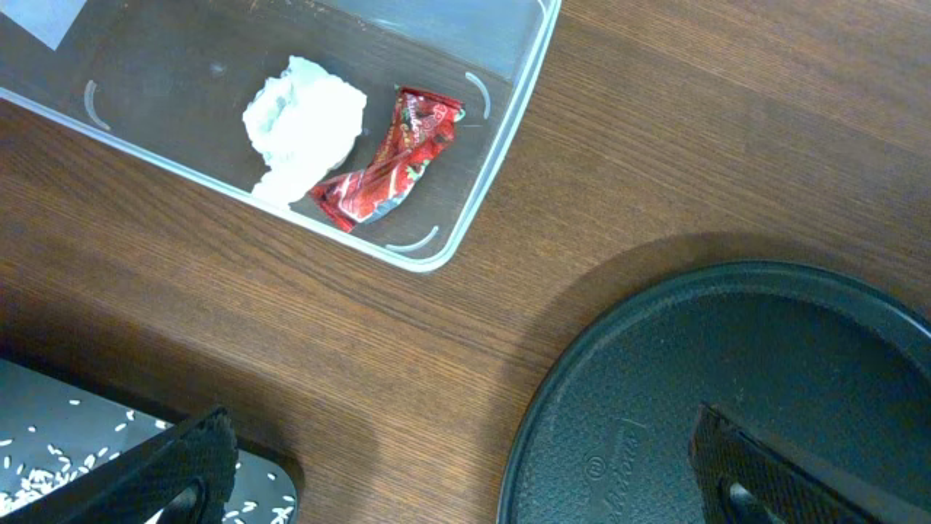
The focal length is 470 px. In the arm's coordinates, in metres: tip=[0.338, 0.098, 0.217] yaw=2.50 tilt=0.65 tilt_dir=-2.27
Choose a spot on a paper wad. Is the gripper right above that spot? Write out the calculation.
Paper wad: pixel (307, 122)
Going straight down, the gripper lands at: (449, 378)
Offset right in the image ≈ -0.094 m
Offset up in the image ≈ 0.163 m
Image right, in the arm's axes = (cos(yaw), sin(yaw)) = (cos(2.50), sin(2.50)) = (-0.801, 0.598)
Image up, in the arm's axes = (-sin(yaw), cos(yaw)) = (-0.598, -0.801)
Move = offset right × image right + offset up × image up = -0.094 × (-0.801, 0.598) + 0.163 × (-0.598, -0.801) = (-0.022, -0.187) m
Goal = tip + move = (0.338, 0.098) + (-0.022, -0.187) = (0.316, -0.089) m
Distance to move = √((-0.022)² + (-0.187)²) = 0.188 m
Lined up (within 0.02 m)? 0.188 ≥ 0.02, so no
